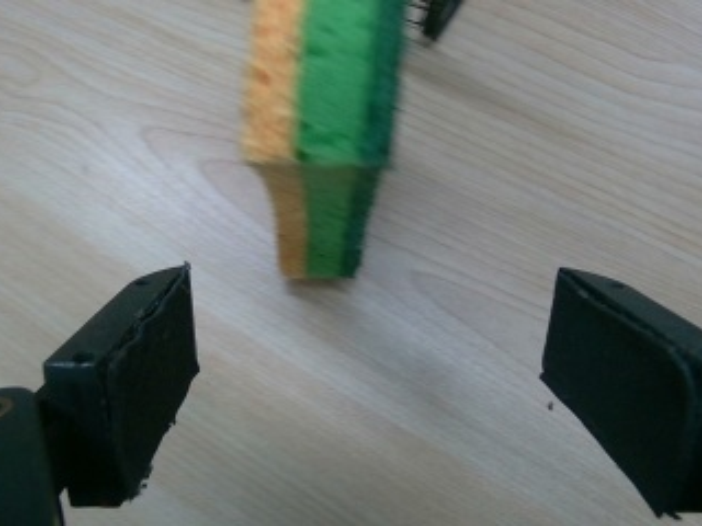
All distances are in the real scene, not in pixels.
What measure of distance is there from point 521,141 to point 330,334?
103 millimetres

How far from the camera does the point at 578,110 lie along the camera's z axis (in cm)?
18.9

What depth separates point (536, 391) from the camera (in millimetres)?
157

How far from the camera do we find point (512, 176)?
18.0cm

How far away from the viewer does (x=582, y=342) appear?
0.088 m

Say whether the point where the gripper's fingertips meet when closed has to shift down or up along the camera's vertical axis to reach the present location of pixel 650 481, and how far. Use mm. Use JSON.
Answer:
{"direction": "down", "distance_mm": 26}

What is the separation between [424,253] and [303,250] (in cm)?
5.0

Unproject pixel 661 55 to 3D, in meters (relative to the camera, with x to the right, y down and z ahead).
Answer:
(0.125, -0.084, 0.198)

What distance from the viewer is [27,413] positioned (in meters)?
0.060

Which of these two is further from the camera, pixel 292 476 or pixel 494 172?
pixel 494 172

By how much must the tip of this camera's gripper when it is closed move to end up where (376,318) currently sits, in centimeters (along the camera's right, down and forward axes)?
(0.5, 1.3, 5.0)

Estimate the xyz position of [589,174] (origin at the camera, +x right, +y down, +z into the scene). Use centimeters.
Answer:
(8.8, -3.3, 18.1)

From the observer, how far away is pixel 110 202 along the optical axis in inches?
6.82

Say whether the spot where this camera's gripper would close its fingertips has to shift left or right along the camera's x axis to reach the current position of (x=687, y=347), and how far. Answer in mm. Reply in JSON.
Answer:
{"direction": "right", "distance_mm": 43}

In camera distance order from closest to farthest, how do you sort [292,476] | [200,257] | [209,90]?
[292,476] < [200,257] < [209,90]

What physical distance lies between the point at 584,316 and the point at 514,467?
0.275 feet

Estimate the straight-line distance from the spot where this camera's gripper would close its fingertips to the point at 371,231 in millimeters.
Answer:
62

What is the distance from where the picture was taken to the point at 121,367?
0.214 feet

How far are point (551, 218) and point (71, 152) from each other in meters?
0.183

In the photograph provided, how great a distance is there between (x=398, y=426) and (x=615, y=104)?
149 millimetres

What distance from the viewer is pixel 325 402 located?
0.155 meters

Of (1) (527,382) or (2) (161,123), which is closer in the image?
(1) (527,382)

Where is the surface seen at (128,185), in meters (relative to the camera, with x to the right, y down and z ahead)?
(-0.084, -0.029, 0.176)

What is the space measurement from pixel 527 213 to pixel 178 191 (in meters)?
0.129

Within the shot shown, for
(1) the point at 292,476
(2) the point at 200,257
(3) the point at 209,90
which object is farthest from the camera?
(3) the point at 209,90

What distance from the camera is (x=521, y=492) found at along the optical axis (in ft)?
0.487
